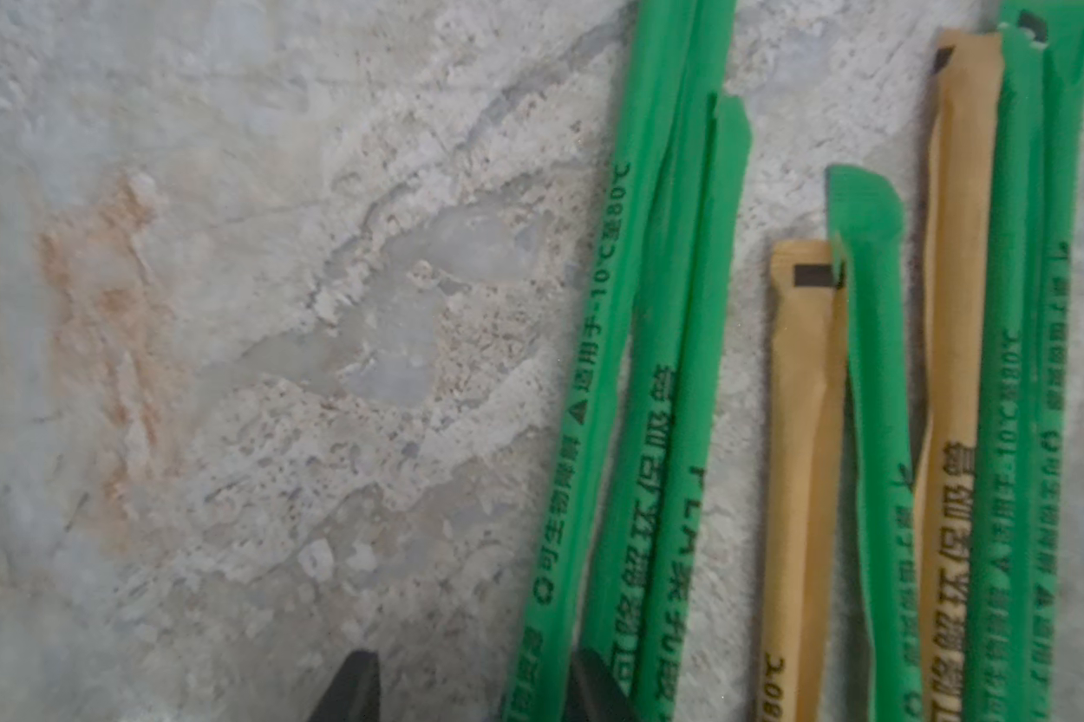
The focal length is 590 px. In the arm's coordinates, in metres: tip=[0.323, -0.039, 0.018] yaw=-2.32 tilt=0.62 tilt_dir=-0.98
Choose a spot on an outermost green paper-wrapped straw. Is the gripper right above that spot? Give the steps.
Outermost green paper-wrapped straw: at (592, 354)
Going straight down, the gripper lands at: (475, 659)
Error right in the picture ~ 0.019 m
Error up in the picture ~ 0.048 m
Picture right, in the arm's axes = (cos(yaw), sin(yaw)) = (cos(-2.32), sin(-2.32)) = (-0.681, -0.732)
Picture up, in the arm's axes = (-sin(yaw), cos(yaw)) = (0.732, -0.681)
Move = error right * picture right + error up * picture up = 0.019 * (-0.681, -0.732) + 0.048 * (0.732, -0.681) = (0.022, -0.047) m
Goal = tip + move = (0.323, -0.039) + (0.022, -0.047) = (0.345, -0.086) m
Distance to move = sqrt(0.022**2 + (-0.047)**2) = 0.052 m
Lined up (within 0.02 m)? 0.052 >= 0.02, so no
